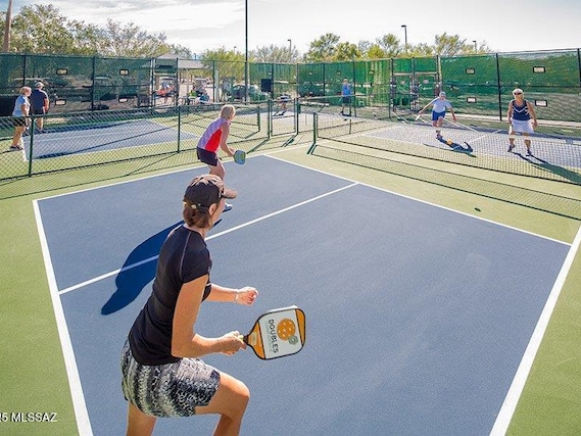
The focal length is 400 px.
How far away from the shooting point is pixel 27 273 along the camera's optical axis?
6.09 m

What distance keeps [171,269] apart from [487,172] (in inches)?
472

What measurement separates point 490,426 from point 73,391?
3.79m

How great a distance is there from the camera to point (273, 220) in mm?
8287

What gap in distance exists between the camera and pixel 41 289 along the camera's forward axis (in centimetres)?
563

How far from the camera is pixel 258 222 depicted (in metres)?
8.19

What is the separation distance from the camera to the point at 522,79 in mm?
22297

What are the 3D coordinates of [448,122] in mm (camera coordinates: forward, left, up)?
(22450, -9047, 5487)

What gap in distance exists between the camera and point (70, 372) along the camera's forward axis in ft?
13.3

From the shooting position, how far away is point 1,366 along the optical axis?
4.11m

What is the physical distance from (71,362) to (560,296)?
20.0 feet

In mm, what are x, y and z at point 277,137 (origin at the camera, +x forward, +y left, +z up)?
(17916, 599, 3658)

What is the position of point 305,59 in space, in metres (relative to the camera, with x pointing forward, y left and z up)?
(65.84, -2.56, 26.40)

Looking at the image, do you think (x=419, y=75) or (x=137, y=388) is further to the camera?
(x=419, y=75)

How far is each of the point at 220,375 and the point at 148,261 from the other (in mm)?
4327

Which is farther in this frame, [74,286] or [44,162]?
[44,162]

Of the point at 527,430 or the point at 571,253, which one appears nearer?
the point at 527,430

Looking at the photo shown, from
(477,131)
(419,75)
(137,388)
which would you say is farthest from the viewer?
(419,75)

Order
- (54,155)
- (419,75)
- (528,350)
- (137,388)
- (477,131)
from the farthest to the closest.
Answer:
1. (419,75)
2. (477,131)
3. (54,155)
4. (528,350)
5. (137,388)

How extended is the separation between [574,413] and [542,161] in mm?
11706

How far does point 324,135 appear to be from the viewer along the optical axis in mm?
18479

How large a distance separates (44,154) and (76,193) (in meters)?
6.00

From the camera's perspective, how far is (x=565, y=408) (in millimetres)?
3510
